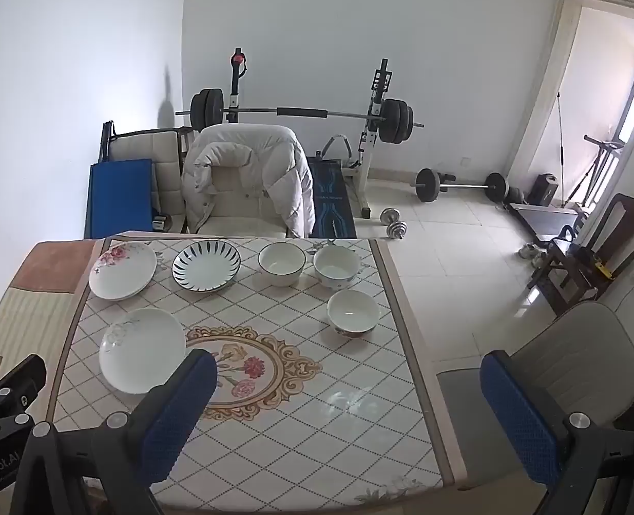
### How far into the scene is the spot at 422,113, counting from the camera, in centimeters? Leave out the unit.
231.7

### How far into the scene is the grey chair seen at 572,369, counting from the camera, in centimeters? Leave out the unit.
66.1

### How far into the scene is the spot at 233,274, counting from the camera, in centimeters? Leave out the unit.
75.9

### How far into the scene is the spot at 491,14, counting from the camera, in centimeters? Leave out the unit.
167.4

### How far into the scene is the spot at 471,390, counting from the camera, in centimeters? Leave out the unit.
85.8

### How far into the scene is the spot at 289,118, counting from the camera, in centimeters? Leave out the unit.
221.1

